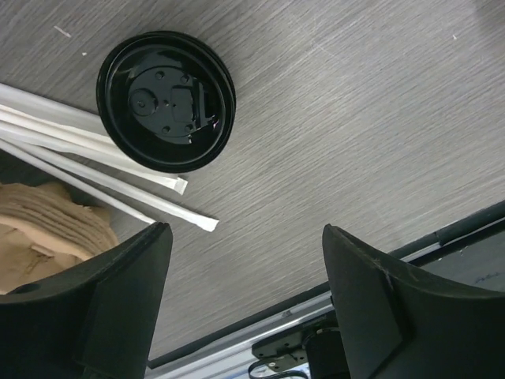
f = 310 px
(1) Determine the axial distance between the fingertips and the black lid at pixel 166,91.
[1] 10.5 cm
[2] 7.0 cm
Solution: [1] 10.5 cm
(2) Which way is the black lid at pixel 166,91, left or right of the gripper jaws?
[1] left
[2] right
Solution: [1] left
